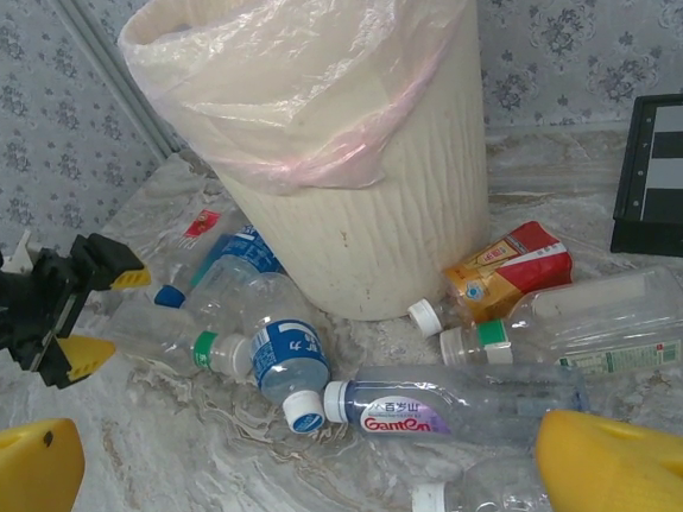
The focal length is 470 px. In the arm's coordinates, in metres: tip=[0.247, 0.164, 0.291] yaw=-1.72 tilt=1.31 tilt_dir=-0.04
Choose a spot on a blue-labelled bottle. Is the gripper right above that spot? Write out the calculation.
Blue-labelled bottle: at (291, 365)
Spot straight below the gripper: below the picture
Gap right in the picture: about -0.095 m
Gap up in the picture: about 0.184 m
Picture right, in the arm's axes = (cos(yaw), sin(yaw)) = (cos(-1.72), sin(-1.72)) = (-0.149, -0.989)
Picture up, in the arm's axes = (-sin(yaw), cos(yaw)) = (0.989, -0.149)
Move = gap right * picture right + gap up * picture up = -0.095 * (-0.149, -0.989) + 0.184 * (0.989, -0.149) = (0.196, 0.067) m
Goal = tip + move = (0.247, 0.164) + (0.196, 0.067) = (0.443, 0.231) m
Length of the move = sqrt(0.196^2 + 0.067^2) = 0.207 m
Lined up (within 0.02 m)? 0.207 >= 0.02, so no
